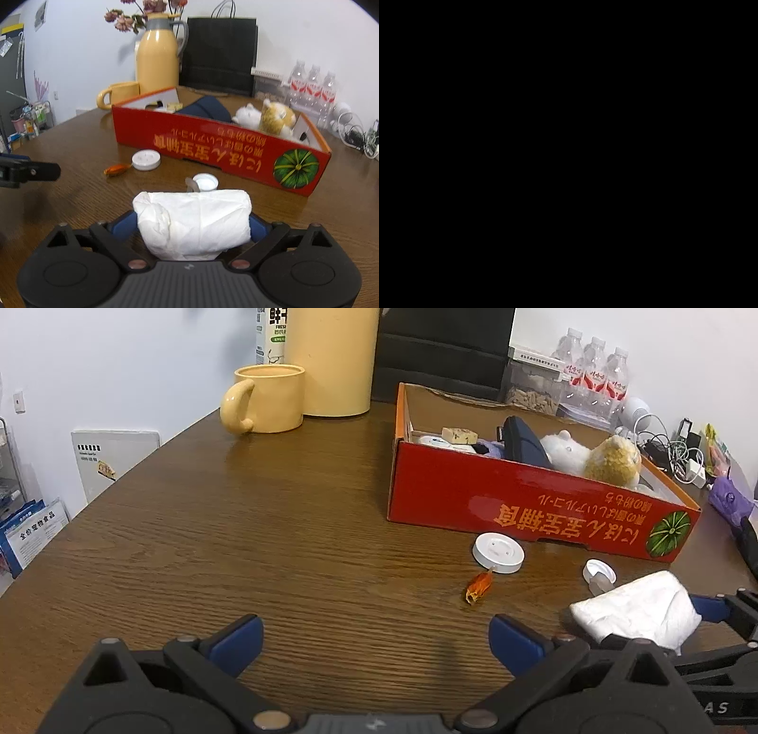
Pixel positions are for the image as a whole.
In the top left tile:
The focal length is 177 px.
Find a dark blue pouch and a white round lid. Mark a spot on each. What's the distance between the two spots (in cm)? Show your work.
Dark blue pouch: at (205, 108), depth ≈ 27.2 cm
White round lid: at (145, 160), depth ≈ 23.5 cm
Offset in the image plane ≈ 12.1 cm
Depth offset = 27.2 − 23.5 = 3.7 cm
Distance = √(offset in the image plane² + depth offset²) = √(12.1² + 3.7²) = 12.7 cm
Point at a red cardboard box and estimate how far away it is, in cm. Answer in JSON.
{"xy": [213, 152], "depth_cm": 22.4}
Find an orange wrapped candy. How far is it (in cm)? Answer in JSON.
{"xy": [115, 170], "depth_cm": 21.3}
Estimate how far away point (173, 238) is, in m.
0.11
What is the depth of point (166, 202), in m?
0.13
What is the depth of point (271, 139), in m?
0.18
